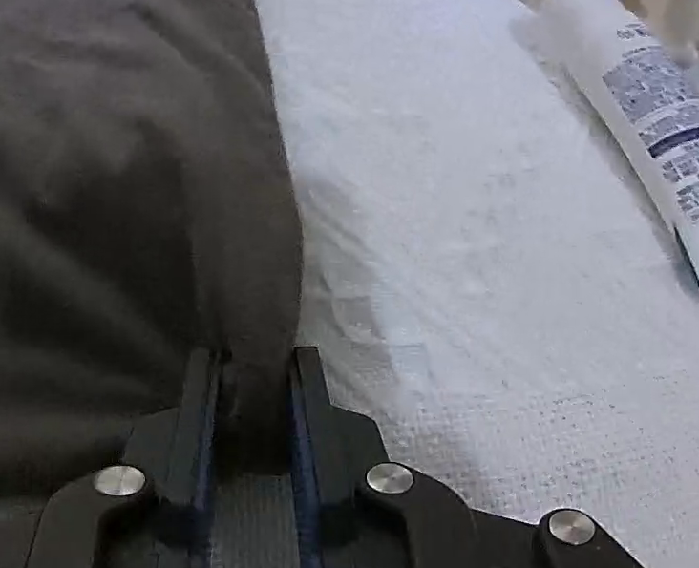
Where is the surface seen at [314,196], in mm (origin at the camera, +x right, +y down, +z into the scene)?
(-10, -25, 166)

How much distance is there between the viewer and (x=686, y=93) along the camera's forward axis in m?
0.163

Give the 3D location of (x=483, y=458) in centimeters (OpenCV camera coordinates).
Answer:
(3.1, 4.0, 12.8)

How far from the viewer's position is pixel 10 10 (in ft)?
0.686

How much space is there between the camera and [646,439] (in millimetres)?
130

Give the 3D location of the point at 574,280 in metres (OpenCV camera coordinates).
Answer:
(0.062, 0.000, 0.155)

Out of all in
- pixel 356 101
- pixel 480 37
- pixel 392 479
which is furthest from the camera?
pixel 480 37

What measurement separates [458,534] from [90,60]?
0.612 feet

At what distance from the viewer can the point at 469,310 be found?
148 millimetres

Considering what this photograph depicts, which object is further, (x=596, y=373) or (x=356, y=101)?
(x=356, y=101)

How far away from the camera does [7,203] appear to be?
0.140 m

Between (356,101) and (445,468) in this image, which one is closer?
(445,468)

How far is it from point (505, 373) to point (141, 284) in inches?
3.56

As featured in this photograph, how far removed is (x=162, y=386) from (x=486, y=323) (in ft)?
0.261

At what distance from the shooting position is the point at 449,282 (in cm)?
15.3

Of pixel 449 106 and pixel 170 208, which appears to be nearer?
pixel 170 208

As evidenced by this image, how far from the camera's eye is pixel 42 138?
153 mm

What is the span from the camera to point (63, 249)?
0.450 ft

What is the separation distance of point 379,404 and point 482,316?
0.035m

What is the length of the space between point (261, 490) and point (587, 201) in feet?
0.410

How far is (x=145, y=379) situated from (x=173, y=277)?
0.026 m

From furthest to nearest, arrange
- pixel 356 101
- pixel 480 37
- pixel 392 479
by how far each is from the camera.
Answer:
pixel 480 37 → pixel 356 101 → pixel 392 479

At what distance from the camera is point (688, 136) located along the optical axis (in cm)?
15.7
